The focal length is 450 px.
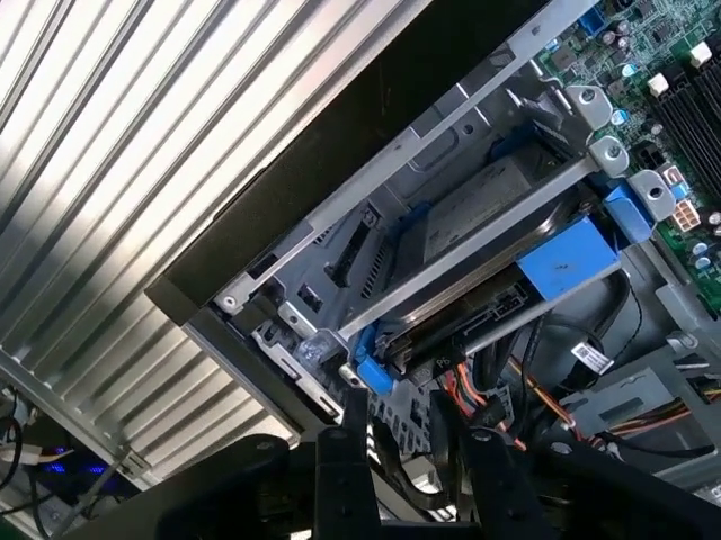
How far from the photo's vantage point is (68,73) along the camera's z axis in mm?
319

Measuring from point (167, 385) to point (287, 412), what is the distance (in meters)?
0.306

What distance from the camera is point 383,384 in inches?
7.06

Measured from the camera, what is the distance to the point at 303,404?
179 mm

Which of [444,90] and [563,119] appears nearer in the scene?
[444,90]

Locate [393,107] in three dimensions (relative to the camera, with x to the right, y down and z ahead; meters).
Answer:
(0.009, -0.047, 0.123)

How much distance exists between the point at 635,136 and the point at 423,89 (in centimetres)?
19.9

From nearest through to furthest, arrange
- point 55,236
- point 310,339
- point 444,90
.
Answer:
point 444,90 → point 310,339 → point 55,236

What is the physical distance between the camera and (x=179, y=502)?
0.274ft

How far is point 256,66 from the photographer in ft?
0.971

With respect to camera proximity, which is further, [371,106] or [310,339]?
[310,339]

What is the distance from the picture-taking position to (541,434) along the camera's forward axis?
0.302 meters

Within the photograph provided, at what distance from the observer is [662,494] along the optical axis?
8.8 centimetres

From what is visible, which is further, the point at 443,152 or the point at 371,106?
the point at 443,152

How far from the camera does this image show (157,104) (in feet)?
1.042

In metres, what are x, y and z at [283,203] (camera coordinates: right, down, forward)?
(-0.025, -0.023, 0.142)

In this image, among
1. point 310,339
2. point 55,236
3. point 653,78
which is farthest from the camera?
point 55,236

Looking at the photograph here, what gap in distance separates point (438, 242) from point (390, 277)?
0.038 meters

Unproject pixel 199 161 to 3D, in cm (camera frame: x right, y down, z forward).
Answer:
(-12.0, -8.5, 33.1)

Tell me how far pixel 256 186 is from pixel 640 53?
0.750 ft

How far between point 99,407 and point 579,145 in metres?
0.516

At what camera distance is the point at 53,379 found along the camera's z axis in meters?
0.467

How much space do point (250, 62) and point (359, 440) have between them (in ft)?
0.892
